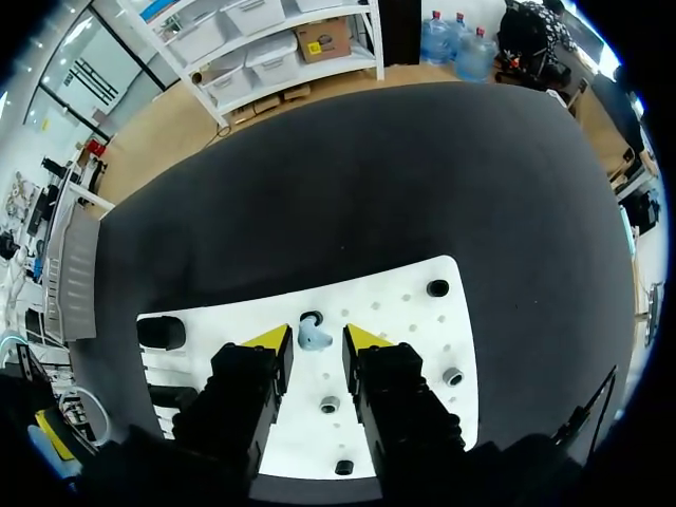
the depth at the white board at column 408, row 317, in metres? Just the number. 0.13
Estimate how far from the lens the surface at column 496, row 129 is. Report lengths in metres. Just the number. 0.15
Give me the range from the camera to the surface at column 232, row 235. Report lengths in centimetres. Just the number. 18
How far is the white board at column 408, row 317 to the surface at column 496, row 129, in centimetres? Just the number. 20
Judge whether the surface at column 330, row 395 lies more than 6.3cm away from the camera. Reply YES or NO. YES
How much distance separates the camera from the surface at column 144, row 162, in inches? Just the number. 61
